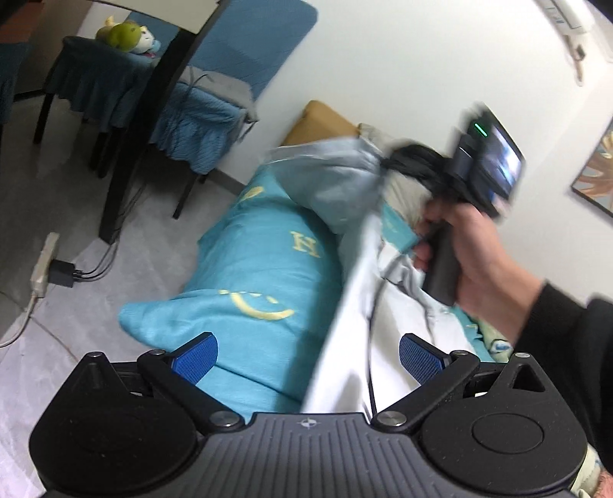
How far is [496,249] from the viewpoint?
203 mm

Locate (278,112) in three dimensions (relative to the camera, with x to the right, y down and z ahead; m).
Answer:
(-0.128, -0.645, 1.060)

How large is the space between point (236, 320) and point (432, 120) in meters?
1.234

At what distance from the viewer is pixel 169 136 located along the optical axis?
0.704 m

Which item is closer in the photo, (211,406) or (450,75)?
(211,406)

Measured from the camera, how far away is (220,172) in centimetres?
119.9

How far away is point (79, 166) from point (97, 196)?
0.631ft

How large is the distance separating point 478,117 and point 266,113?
1.065 metres

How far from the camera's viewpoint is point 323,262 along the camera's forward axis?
39.0 centimetres

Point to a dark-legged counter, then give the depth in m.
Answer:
[161,77], 0.413 m

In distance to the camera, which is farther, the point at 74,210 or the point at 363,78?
the point at 363,78

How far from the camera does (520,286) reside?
0.618 ft

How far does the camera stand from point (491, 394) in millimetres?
62

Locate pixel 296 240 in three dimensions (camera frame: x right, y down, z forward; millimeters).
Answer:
(-17, -38, 402)

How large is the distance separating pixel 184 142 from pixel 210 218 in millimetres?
340

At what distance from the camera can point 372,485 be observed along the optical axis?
40mm

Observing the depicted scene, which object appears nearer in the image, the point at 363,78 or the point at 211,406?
the point at 211,406

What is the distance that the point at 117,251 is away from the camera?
2.089ft

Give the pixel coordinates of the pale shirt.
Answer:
(345, 306)

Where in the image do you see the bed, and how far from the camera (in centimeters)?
[249,245], 35.4 centimeters
